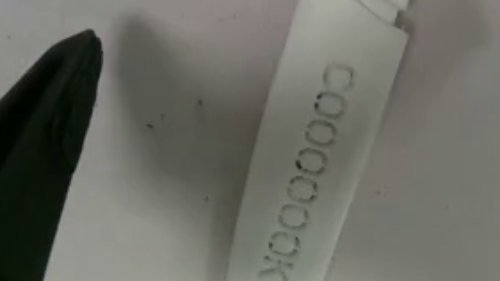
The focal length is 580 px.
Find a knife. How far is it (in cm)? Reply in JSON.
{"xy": [346, 45], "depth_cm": 11.0}
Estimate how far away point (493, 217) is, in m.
0.125
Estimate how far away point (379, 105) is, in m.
0.115
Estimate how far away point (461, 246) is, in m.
0.126
